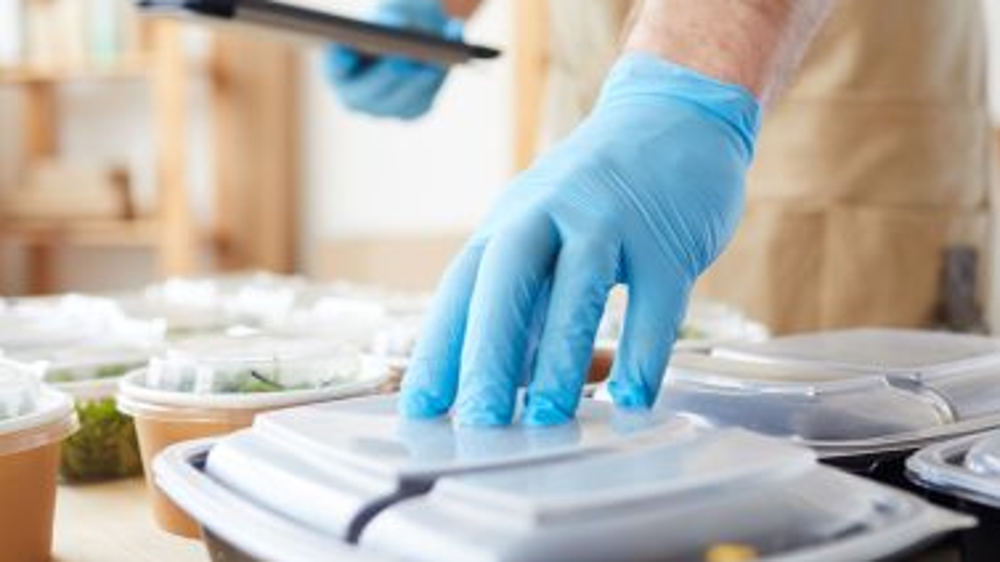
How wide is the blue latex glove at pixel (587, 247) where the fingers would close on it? Close to 3.5 in.
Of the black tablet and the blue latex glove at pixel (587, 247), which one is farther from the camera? The black tablet is further away.
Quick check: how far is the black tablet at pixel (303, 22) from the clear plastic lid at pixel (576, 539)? My estimate is 20.1 in.
